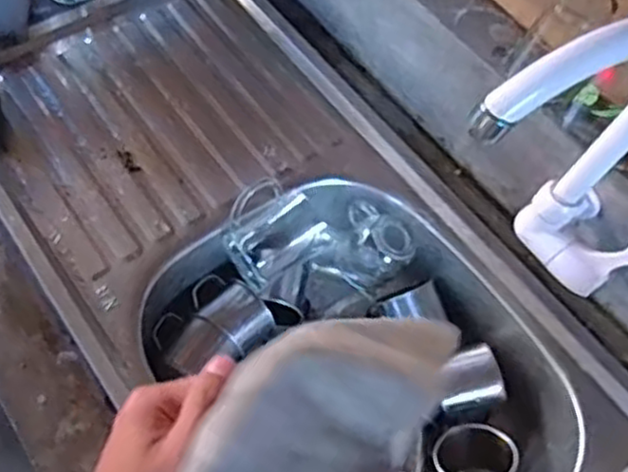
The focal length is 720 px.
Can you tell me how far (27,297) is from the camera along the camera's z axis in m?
0.651

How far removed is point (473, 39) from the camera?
0.742 meters

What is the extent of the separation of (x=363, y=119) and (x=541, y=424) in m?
0.361

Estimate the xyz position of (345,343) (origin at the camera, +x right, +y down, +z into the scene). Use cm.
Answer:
(1.4, 5.2, 35.1)

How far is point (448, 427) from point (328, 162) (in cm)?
29.3

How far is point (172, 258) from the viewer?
2.286 feet

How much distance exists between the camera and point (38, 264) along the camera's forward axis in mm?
665

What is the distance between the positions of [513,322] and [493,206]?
0.406 ft

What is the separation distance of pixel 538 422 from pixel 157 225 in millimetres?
416

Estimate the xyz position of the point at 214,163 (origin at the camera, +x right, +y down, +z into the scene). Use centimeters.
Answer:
(-10.6, -7.5, 74.5)

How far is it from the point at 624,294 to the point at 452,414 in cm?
19.4

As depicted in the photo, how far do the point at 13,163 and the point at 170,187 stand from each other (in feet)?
0.545

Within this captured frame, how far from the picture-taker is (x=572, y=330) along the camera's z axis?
72.1 centimetres

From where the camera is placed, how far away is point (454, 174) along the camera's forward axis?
0.795 m

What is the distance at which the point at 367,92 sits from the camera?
84.9 cm

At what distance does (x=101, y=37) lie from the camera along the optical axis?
831mm

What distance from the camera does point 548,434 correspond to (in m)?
0.701

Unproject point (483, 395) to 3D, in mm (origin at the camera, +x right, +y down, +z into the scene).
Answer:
(159, 154, 721)
